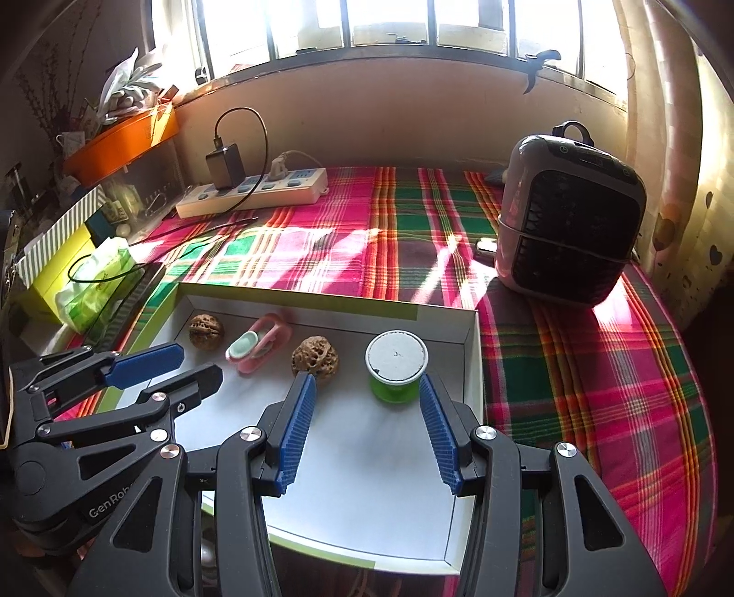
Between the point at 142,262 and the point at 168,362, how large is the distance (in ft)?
0.890

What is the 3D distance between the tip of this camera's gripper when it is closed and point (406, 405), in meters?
0.046

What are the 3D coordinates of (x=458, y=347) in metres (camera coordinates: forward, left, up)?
(0.185, -0.064, -0.027)

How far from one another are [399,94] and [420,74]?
0.053 meters

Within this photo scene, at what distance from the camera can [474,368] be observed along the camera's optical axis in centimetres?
14.8

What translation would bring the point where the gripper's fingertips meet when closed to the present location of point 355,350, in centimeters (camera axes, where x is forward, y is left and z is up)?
(6.1, 0.7, 0.8)

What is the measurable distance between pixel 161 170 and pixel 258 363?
515mm

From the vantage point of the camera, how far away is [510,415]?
15.0cm

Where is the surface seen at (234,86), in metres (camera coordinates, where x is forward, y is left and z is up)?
(0.361, 0.242, 0.411)

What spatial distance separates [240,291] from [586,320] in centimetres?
28.7

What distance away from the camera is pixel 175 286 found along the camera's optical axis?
20.4 cm

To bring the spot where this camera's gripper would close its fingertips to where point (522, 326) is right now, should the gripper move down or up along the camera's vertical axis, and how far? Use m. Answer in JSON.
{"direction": "up", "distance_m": 0.023}

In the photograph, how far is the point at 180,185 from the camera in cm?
47.7

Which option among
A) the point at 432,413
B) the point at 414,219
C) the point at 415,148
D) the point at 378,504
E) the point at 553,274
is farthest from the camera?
the point at 415,148

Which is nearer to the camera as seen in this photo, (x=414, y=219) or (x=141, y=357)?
(x=141, y=357)

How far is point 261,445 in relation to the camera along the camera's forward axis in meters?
0.073

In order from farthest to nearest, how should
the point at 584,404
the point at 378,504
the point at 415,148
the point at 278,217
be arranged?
1. the point at 415,148
2. the point at 278,217
3. the point at 584,404
4. the point at 378,504

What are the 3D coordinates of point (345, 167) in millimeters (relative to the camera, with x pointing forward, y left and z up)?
(434, 33, 237)

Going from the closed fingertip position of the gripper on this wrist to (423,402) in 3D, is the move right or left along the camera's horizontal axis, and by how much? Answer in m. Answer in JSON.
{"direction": "right", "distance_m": 0.023}

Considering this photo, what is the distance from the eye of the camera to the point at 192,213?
1.238ft

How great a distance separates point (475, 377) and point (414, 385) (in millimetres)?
38

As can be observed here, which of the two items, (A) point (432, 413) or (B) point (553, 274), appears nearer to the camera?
(A) point (432, 413)

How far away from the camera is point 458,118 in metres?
0.373

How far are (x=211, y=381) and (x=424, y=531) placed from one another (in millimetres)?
139

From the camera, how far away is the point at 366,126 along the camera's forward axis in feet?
1.343

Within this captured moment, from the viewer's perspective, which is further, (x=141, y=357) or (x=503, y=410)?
(x=503, y=410)

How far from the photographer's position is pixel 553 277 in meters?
0.181
